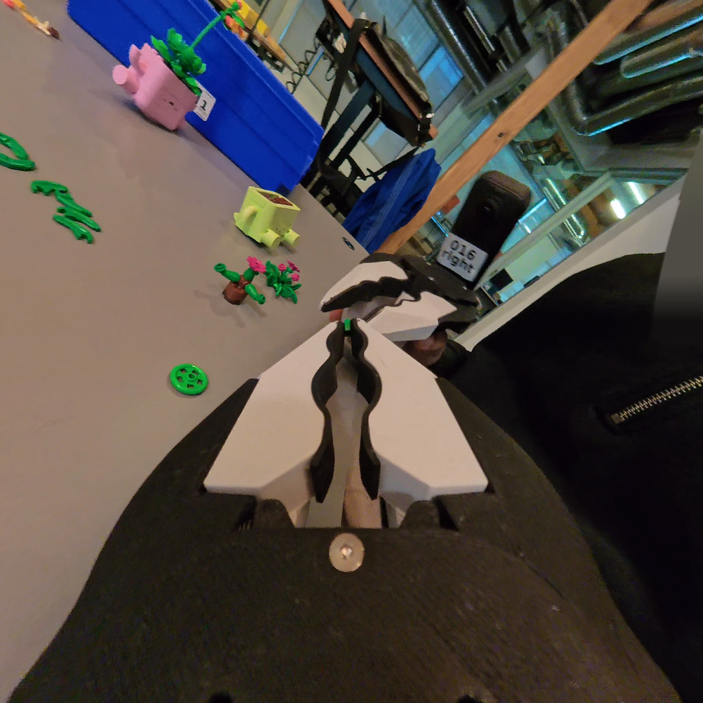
[request] At what distance from the camera does the spot at pixel x=576, y=14 appear? Answer in metres. Round it.
[reply] 2.68 m
[request] At what distance from the camera does the spot at pixel x=43, y=535 appear? Answer in metres. Round it.
[reply] 0.09 m
[request] At what distance from the camera does the spot at pixel x=591, y=446 appear? Answer in metres. Round it.
[reply] 0.20 m
